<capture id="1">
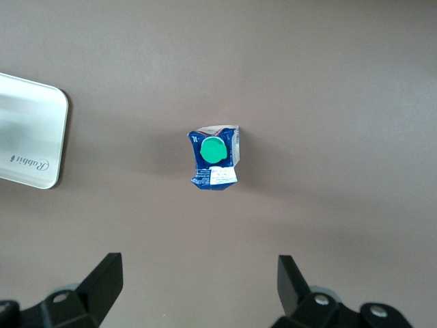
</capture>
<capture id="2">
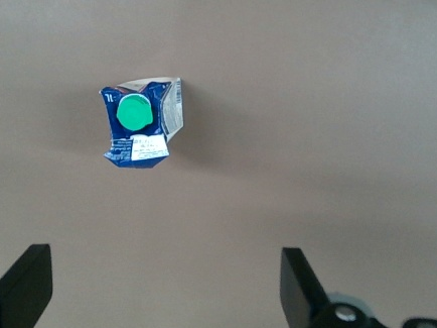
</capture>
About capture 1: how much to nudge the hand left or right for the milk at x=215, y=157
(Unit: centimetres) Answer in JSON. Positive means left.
{"left_cm": -0.6}

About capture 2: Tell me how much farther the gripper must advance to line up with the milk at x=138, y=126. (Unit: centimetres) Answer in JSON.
{"estimate_cm": 20.1}

